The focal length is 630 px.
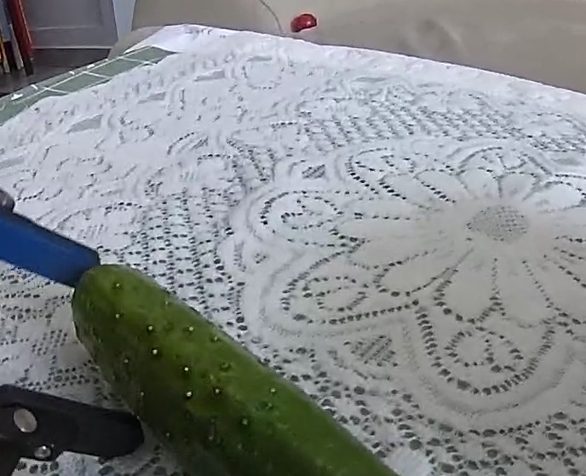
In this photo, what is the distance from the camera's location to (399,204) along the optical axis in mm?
329

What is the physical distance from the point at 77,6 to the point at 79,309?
100.77 inches

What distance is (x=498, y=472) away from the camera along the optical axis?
0.177 m

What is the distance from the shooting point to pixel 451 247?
0.942 feet

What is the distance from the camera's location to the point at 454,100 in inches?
19.08

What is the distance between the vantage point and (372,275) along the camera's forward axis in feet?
0.901

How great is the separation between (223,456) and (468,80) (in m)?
0.465

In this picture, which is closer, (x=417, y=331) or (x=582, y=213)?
(x=417, y=331)

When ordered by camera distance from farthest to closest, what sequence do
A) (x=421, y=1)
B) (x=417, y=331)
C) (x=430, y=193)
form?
(x=421, y=1), (x=430, y=193), (x=417, y=331)

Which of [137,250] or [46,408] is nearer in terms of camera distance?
[46,408]

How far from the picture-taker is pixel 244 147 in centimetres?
40.5

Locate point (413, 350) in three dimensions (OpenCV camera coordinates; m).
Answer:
(0.044, 0.041, 0.228)

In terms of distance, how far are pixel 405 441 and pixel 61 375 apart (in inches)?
5.21

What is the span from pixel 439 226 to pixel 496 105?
0.215 meters

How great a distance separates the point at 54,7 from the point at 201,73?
230.6 cm

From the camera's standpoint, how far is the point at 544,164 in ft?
1.208

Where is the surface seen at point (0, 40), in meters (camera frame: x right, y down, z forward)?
(-1.249, -0.906, 2.474)

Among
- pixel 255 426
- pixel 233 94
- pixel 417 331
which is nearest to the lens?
pixel 255 426

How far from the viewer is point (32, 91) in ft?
2.062

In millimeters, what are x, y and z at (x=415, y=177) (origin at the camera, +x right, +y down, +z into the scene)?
(68, -35, 357)

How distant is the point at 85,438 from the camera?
0.175 m

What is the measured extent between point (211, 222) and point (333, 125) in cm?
14.7

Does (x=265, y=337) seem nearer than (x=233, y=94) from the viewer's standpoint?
Yes
